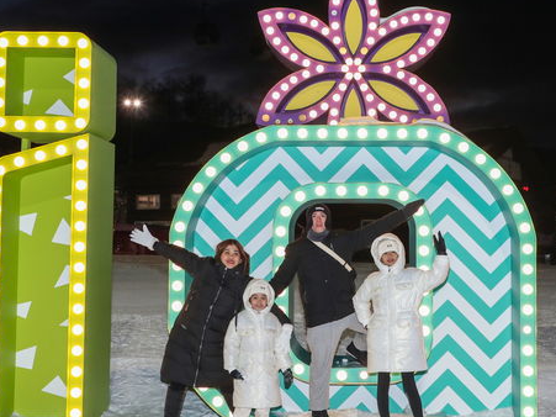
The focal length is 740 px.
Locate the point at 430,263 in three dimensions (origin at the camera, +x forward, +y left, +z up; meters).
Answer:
(5.12, -1.07, -0.38)

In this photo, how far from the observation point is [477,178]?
5.22m

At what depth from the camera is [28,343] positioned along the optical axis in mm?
5214

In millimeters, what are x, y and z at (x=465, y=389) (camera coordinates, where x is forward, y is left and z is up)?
(5183, -1322, -1273)

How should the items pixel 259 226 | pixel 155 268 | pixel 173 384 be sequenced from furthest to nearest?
pixel 155 268, pixel 259 226, pixel 173 384

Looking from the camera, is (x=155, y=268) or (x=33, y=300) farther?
(x=155, y=268)

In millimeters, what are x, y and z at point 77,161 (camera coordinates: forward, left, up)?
(4986, 1337, 318)

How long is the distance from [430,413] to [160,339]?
426 centimetres

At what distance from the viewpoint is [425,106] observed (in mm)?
5654

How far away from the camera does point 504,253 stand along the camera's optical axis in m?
5.21

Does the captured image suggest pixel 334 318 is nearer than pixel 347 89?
Yes

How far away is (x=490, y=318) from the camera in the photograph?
17.0ft

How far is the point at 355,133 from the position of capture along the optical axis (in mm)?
5215

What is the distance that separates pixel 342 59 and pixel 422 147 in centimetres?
105

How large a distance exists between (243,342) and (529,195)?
880 inches

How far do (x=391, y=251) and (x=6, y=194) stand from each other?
8.65ft

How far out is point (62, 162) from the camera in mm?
5210

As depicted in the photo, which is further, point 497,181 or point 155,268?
point 155,268

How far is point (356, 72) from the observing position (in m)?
5.76

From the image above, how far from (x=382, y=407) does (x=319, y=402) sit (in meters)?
0.47

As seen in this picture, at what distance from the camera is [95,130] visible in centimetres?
515

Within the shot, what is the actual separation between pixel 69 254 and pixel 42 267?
219 millimetres

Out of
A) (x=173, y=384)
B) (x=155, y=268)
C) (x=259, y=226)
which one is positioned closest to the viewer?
(x=173, y=384)
